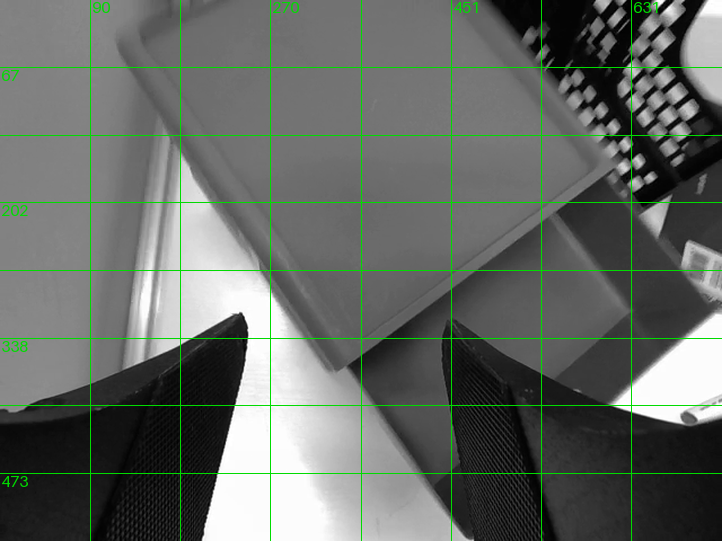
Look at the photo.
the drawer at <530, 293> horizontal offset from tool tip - Right: 11.8 centimeters.
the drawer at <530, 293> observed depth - 29.1 centimeters.
